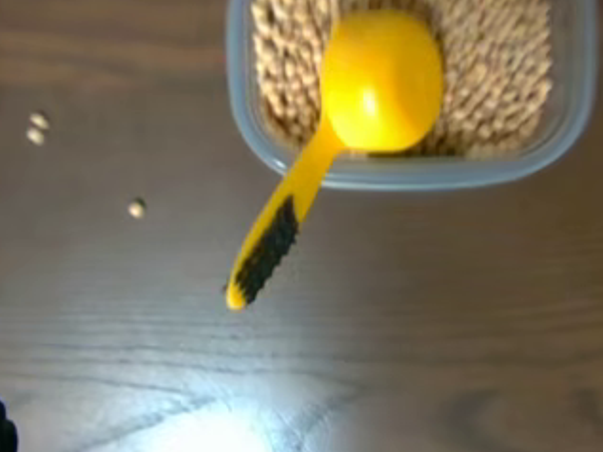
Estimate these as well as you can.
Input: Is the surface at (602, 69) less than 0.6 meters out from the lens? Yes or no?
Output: Yes
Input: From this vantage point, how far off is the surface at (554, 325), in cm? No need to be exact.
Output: 35 centimeters
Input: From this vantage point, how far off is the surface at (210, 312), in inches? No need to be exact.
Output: 14 inches
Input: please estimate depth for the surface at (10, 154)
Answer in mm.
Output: 348 millimeters
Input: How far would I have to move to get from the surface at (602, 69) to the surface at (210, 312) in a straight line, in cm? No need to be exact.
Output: 26 centimeters
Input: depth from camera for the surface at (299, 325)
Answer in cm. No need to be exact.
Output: 36 centimeters
